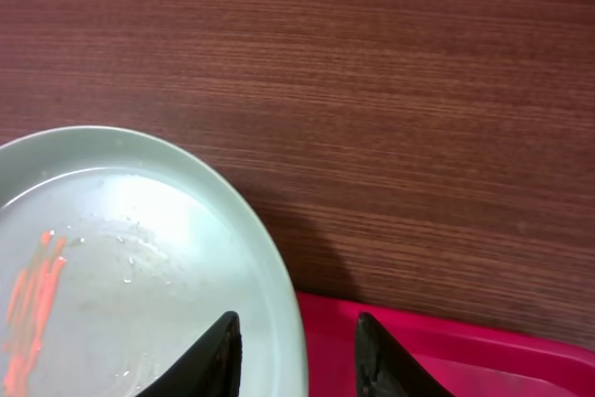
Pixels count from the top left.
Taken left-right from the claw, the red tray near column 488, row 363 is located seven centimetres right.
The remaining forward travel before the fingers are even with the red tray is three centimetres.
